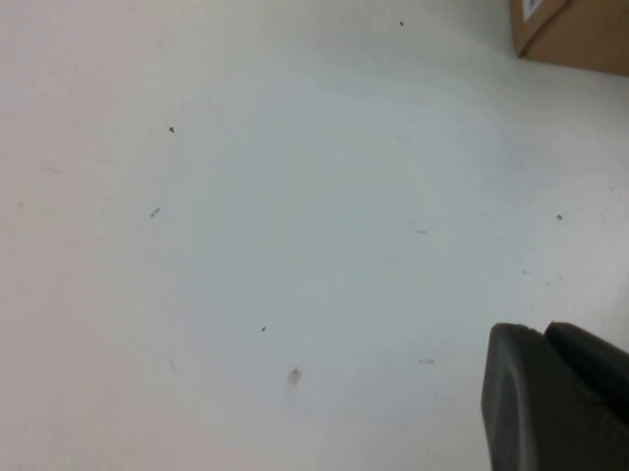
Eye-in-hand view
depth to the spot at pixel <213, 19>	37.2 centimeters.
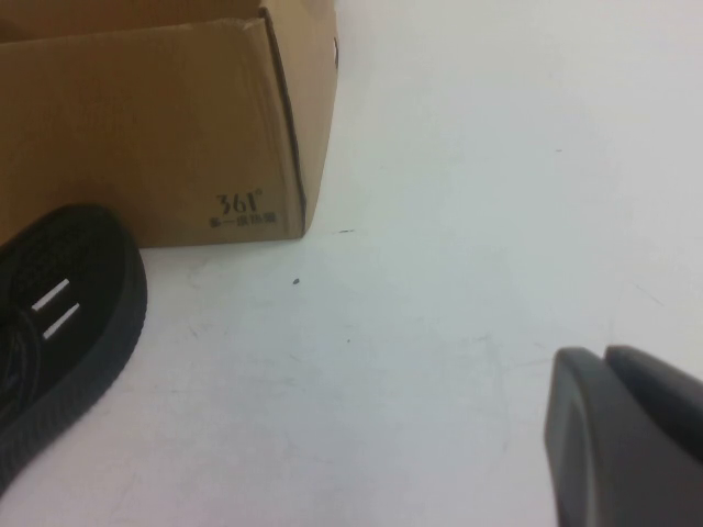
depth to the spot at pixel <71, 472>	27.1 centimeters.
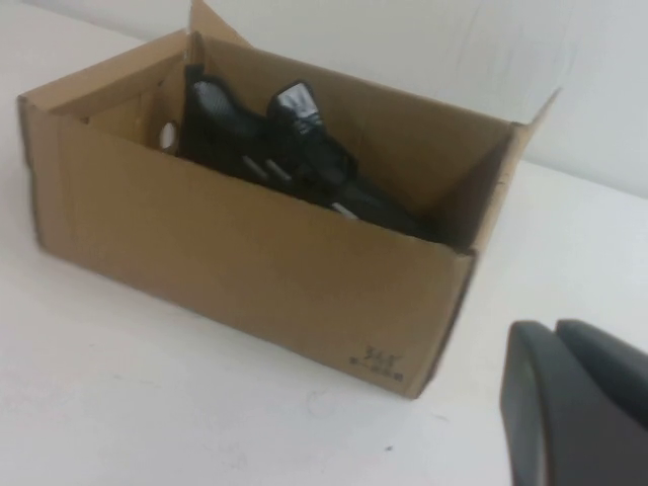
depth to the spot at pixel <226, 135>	51.3 centimeters.
